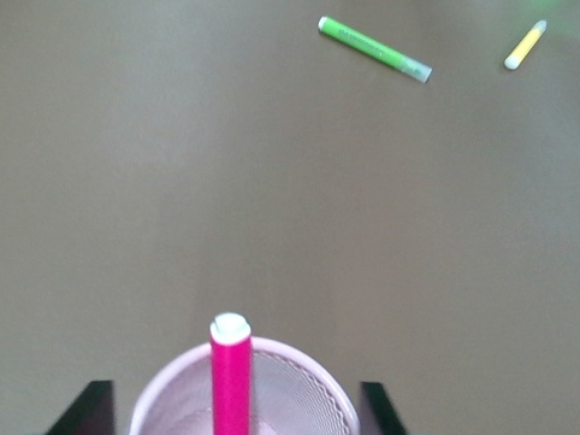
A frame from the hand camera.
The distance from the camera to the spot at (x=69, y=397) is 24.6 cm.
The distance from the camera to the spot at (x=403, y=74) is 50.0 cm.
The distance from the camera to the spot at (x=398, y=197) is 39.1 cm.
